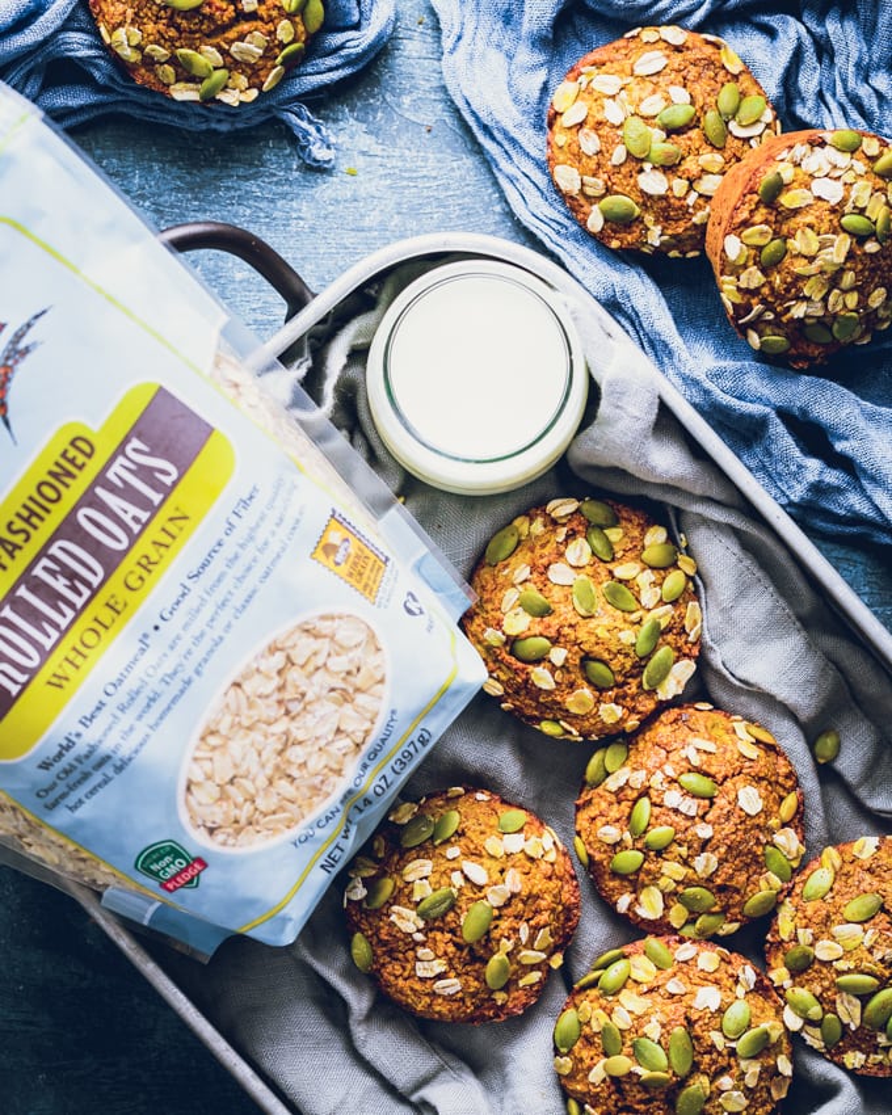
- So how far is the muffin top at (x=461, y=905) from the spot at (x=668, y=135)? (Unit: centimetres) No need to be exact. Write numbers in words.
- twenty-five centimetres
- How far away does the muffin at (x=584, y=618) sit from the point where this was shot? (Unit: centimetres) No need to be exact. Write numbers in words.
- fifty-two centimetres
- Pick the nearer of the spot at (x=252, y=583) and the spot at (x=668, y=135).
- the spot at (x=252, y=583)
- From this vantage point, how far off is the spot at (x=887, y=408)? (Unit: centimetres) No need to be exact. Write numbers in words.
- fifty-eight centimetres
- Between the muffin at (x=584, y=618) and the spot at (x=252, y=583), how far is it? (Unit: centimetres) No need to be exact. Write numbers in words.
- eleven centimetres
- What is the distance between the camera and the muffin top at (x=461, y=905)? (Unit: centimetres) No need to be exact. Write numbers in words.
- fifty-two centimetres
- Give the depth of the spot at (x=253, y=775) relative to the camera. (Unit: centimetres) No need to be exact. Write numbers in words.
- forty-eight centimetres
